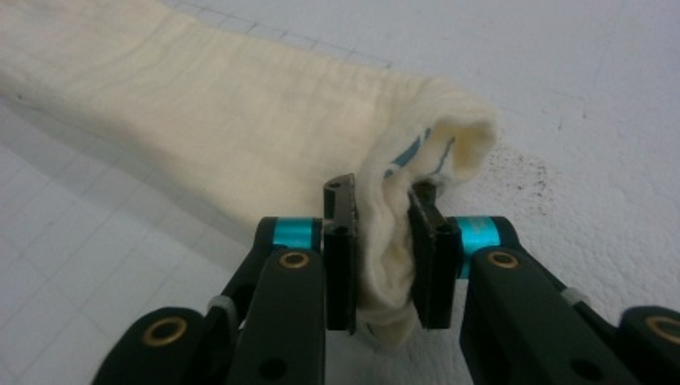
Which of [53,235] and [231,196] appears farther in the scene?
[53,235]

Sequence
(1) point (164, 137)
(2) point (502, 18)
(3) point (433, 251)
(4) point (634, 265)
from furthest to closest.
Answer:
(2) point (502, 18), (1) point (164, 137), (4) point (634, 265), (3) point (433, 251)

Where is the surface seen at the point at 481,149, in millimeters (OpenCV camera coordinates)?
(43, -13, 104)

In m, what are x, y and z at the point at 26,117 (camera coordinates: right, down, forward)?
(-0.153, -0.036, 0.169)

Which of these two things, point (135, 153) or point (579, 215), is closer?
point (579, 215)

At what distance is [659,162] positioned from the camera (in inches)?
4.39

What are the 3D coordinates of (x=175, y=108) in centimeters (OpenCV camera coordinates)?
(-6.3, -3.2, 13.3)

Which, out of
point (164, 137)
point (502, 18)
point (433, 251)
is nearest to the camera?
point (433, 251)

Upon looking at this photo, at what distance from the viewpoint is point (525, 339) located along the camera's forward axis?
5.0cm

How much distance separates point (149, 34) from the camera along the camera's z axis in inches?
6.71

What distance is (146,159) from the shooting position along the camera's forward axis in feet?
0.439

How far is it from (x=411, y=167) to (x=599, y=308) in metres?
0.063

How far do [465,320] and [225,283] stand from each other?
7.5 cm

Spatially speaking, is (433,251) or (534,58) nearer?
(433,251)

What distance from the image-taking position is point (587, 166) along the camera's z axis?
11.4cm

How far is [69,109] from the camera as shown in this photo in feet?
0.490

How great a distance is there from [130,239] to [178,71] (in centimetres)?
7.5

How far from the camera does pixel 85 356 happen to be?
10.7cm

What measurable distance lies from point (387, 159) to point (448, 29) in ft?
0.324

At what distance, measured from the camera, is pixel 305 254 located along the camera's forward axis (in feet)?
0.225

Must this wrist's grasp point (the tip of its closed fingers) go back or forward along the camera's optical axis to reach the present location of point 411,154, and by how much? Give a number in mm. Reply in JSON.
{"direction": "back", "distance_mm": 19}

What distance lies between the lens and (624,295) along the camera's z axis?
3.69 inches

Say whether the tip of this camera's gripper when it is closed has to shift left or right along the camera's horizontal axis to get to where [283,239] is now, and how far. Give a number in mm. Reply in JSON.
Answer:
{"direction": "left", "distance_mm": 21}

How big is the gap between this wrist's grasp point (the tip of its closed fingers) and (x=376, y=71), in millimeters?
49

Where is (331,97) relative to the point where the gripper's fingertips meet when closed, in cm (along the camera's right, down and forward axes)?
(-1.2, -3.9, 0.7)

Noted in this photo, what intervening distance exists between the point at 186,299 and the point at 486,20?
0.549 feet

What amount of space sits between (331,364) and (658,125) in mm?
133
